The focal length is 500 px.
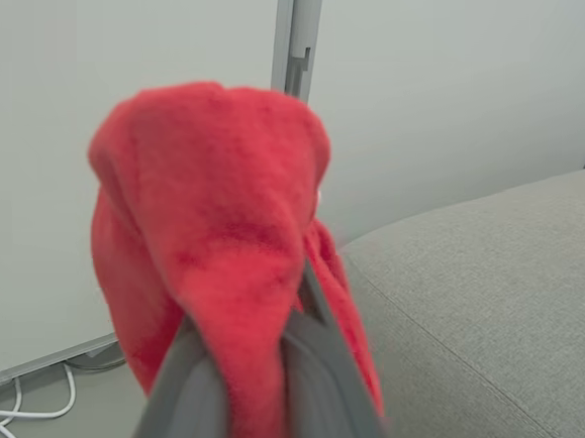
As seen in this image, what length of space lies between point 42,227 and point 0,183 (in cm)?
8.0

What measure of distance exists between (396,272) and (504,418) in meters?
0.17

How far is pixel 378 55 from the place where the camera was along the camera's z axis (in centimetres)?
79.7

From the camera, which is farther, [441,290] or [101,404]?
[101,404]

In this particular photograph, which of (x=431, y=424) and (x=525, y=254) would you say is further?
(x=525, y=254)

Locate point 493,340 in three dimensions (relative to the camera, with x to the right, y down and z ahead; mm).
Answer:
(173, 105, 433)

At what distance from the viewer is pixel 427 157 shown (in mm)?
1002

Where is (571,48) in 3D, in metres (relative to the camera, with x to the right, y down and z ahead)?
(0.611, -0.373, 1.093)

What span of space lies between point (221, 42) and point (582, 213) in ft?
1.66

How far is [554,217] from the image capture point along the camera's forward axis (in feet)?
2.00

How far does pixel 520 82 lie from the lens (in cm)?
105.0

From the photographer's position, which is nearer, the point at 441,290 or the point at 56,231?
the point at 441,290

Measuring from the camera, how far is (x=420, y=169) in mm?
1007

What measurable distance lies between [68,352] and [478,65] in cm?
87.7

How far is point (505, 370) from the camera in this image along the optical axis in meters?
0.41

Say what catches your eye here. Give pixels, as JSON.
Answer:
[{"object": "red cloth", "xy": [211, 191]}]

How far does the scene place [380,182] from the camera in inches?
37.69

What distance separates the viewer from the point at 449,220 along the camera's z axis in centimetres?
61.3
